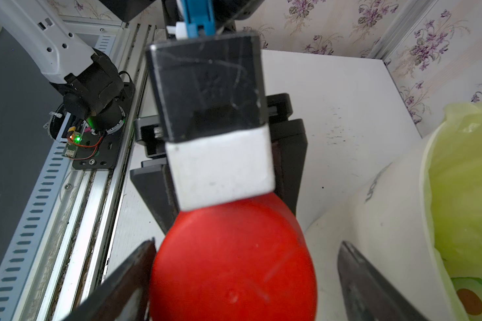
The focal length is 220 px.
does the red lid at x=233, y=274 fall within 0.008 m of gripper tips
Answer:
Nope
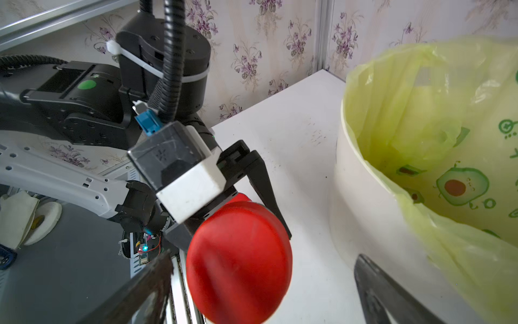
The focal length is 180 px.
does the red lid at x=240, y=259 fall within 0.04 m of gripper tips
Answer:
Yep
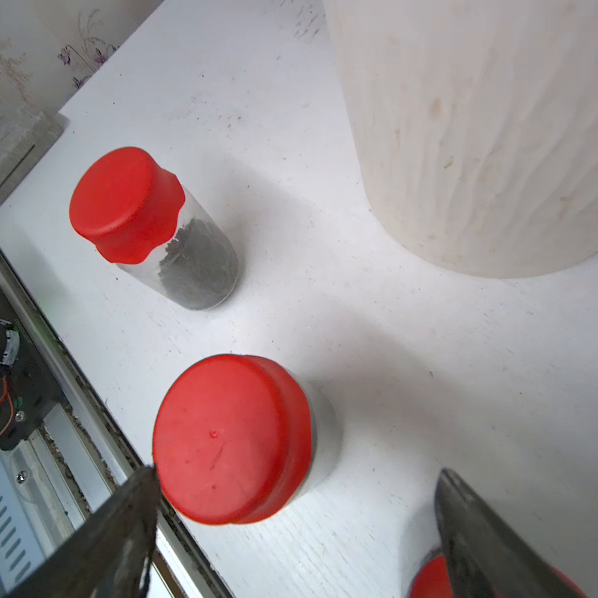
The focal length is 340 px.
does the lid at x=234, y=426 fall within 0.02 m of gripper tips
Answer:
Nope
